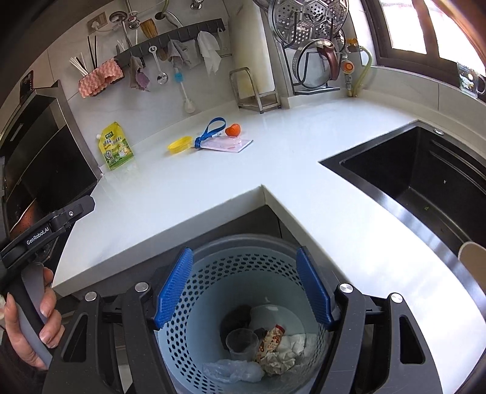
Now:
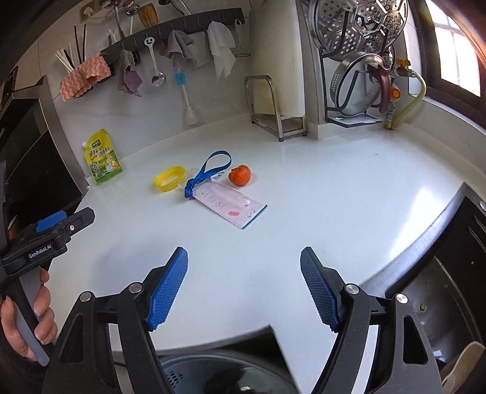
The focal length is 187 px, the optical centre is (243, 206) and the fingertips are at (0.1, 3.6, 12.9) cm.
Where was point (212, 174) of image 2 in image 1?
[213, 134]
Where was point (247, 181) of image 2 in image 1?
[238, 133]
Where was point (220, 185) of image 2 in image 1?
[219, 138]
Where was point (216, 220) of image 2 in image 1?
[219, 154]
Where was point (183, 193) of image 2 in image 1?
[192, 148]
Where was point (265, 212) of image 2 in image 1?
[252, 143]
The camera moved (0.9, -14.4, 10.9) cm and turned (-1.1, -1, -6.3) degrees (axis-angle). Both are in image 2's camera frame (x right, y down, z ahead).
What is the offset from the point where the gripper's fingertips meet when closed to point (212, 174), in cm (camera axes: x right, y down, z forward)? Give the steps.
Match in image 1: (213, 134)
Lens distortion: too large to triangulate
Estimated depth ≈ 34.3 cm
Right of the camera ≈ -5.8 cm
Down from the camera ≈ -6.1 cm
Offset = (right, down, depth) - fingertips = (-5.8, -6.1, 34.3) - (0.1, 3.6, 12.9) = (-5.9, -9.7, 21.4) cm
Between the fingers? no
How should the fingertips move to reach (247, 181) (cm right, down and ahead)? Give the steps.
Match in image 1: (238, 133)
Lens distortion: too large to triangulate
Estimated depth ≈ 31.5 cm
Right of the camera ≈ 0.5 cm
Down from the camera ≈ -4.3 cm
Offset = (right, down, depth) - fingertips = (0.5, -4.3, 31.5) - (0.1, 3.6, 12.9) = (0.4, -7.9, 18.6) cm
Between the fingers? no
